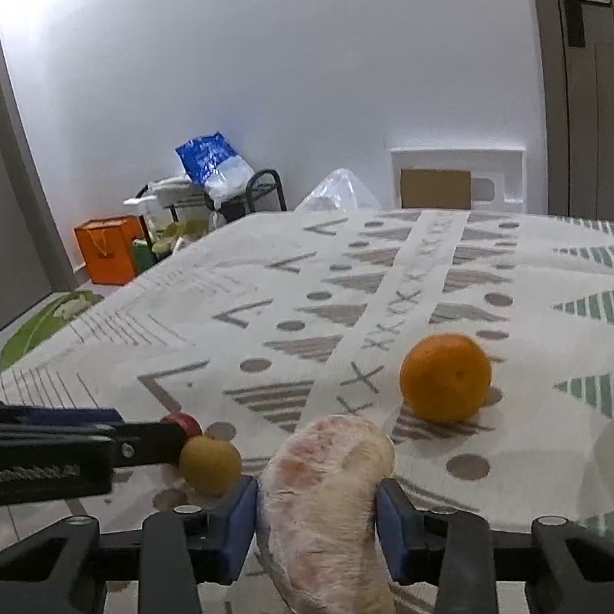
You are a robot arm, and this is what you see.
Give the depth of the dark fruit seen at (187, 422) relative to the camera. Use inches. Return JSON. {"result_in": 9.2}
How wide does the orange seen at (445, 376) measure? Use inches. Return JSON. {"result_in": 1.6}
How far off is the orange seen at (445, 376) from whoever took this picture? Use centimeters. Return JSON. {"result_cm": 21.4}
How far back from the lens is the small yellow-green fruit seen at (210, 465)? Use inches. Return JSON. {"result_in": 8.3}
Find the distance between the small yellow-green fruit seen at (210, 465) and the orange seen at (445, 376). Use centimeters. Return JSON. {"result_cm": 10.9}
